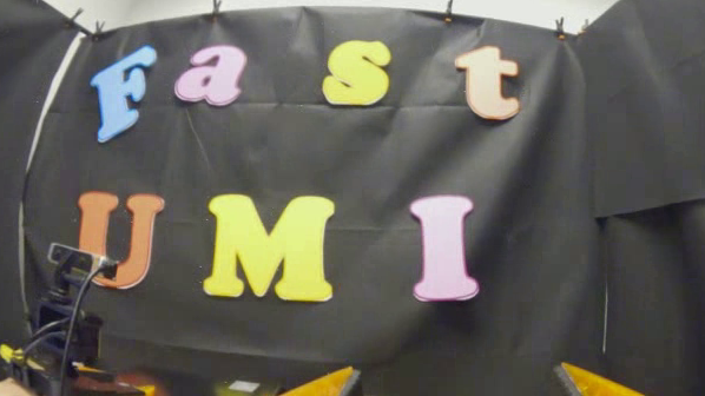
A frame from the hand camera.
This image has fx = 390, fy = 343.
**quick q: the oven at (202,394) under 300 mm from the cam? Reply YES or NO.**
NO

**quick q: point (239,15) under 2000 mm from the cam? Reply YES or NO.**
YES

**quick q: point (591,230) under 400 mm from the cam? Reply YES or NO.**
NO

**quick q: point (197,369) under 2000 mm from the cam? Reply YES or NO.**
YES

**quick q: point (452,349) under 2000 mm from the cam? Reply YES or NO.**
YES

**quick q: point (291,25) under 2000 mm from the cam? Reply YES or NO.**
YES

